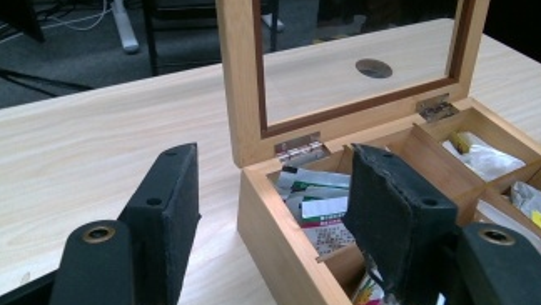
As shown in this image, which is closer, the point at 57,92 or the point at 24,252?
the point at 24,252

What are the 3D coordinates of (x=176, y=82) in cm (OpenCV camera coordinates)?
(-11.5, -8.5, 43.5)

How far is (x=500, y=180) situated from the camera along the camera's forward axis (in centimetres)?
26.8

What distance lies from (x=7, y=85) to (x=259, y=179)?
1557 mm

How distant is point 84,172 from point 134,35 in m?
1.53

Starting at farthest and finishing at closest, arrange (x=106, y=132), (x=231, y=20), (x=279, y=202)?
(x=106, y=132) → (x=279, y=202) → (x=231, y=20)

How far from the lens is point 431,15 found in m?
0.29

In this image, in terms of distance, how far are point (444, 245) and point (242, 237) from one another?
0.22 m

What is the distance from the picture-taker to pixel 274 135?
251mm

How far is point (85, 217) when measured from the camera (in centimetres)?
28.7

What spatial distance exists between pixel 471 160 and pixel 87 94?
388mm

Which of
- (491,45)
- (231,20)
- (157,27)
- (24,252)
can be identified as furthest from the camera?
(157,27)

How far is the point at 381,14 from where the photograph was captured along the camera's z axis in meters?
0.26

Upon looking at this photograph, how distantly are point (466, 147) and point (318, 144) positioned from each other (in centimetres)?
14.3

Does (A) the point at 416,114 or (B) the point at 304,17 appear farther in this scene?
(A) the point at 416,114

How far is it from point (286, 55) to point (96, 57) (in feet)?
5.22

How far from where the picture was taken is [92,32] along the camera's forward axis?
1.72 meters

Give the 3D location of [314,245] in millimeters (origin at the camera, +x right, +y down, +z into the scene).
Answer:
(27, 58, 226)

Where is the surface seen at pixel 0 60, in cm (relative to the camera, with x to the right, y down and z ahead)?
(-116.6, -39.8, 148.0)

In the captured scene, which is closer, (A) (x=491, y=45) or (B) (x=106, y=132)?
(B) (x=106, y=132)

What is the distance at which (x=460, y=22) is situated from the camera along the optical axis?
302 mm

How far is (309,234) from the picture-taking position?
0.22 meters

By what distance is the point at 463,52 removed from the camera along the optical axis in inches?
12.29
